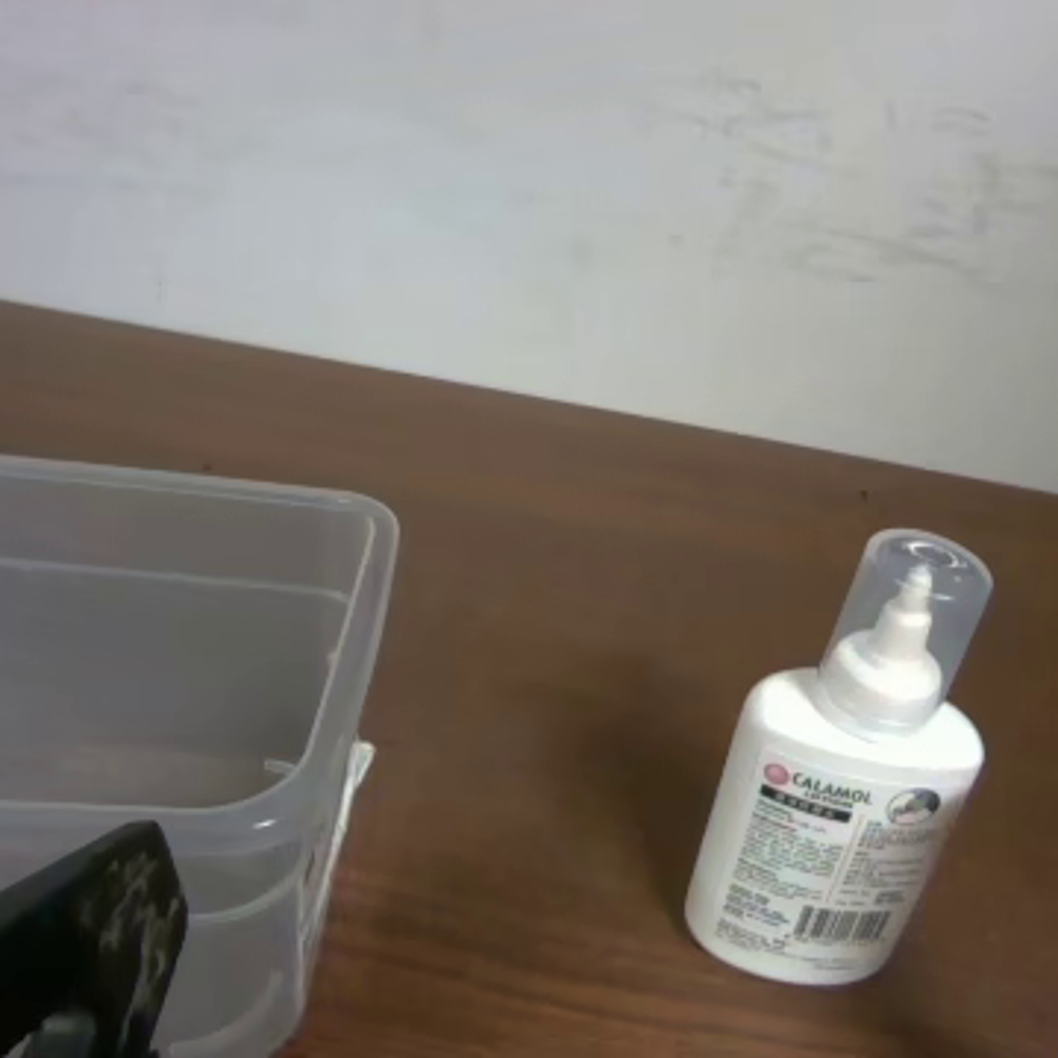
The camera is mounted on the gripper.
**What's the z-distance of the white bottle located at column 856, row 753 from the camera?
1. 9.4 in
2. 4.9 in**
1

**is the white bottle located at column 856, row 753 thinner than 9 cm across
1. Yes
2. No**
1

